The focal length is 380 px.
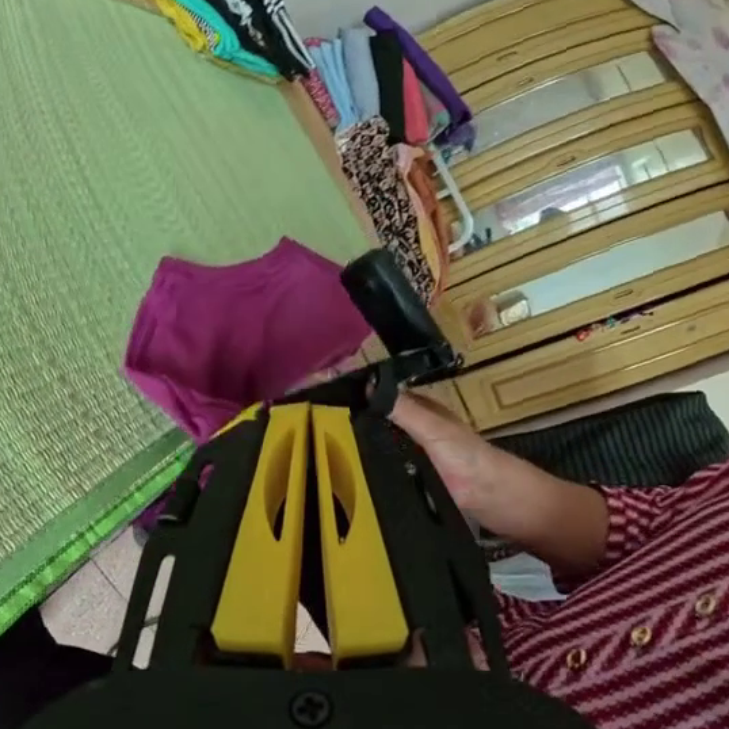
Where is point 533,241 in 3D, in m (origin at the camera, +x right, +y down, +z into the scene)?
(0.748, -0.552, 1.586)

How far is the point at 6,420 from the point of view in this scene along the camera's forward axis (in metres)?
0.17

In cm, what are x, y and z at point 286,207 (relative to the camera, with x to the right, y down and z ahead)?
(-12.8, -27.4, 63.0)

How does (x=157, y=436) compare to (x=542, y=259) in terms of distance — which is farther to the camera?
(x=542, y=259)

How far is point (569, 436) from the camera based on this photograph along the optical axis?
101.1cm

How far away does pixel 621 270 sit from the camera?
148.9cm

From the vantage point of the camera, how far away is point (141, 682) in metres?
0.04

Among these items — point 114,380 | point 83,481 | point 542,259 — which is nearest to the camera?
point 83,481

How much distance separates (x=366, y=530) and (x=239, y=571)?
0.094ft

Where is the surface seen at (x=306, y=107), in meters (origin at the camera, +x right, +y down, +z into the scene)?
(-0.146, -0.773, 1.005)

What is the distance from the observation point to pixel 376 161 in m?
1.12

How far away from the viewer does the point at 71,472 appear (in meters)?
0.20

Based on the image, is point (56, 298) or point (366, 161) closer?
point (56, 298)

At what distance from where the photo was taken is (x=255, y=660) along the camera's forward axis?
0.170ft

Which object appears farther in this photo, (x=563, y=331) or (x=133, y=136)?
(x=563, y=331)

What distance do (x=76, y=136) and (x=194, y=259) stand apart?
196 millimetres

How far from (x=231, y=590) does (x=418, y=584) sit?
3.7 cm

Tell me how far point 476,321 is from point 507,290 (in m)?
0.20

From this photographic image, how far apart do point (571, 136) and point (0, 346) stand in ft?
6.29

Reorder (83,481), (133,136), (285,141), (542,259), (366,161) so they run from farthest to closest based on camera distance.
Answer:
(542,259), (366,161), (285,141), (133,136), (83,481)

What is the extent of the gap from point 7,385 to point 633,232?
1983 millimetres

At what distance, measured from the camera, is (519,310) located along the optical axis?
1.69 meters

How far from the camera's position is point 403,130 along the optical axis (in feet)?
3.90
